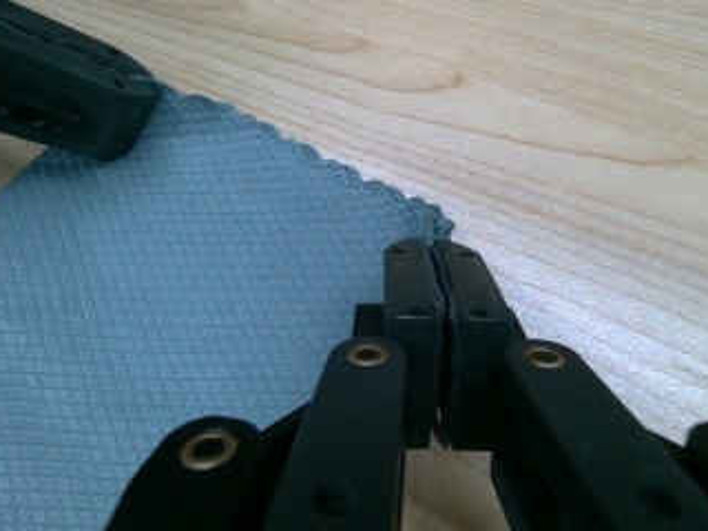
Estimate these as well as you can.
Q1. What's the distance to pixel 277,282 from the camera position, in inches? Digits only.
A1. 4.0

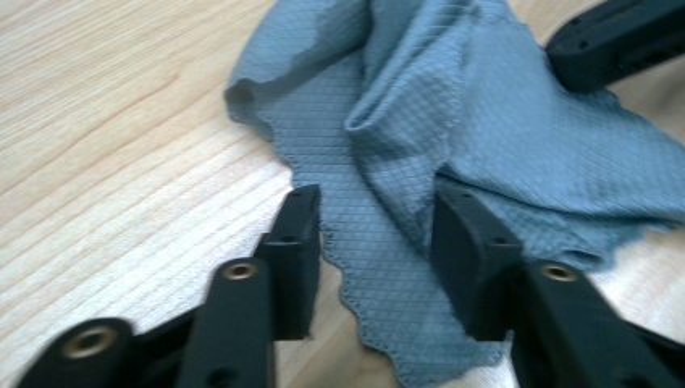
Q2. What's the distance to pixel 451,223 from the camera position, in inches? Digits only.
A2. 3.2

